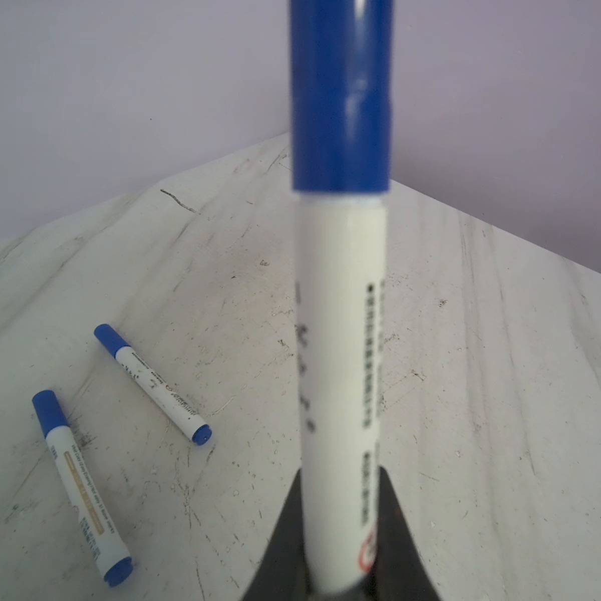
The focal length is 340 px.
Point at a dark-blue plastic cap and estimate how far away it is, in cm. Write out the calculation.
Pixel: (340, 94)
Edges: (291, 97), (390, 97)
Apparent span = 390 - 291 = 99 px
Physical span ~ 1.3 cm
Depth = focal length * physical span / apparent span = 340 * 1.3 / 99 = 4.5 cm
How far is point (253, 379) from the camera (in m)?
0.28
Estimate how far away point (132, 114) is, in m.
0.41
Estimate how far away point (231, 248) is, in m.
0.39
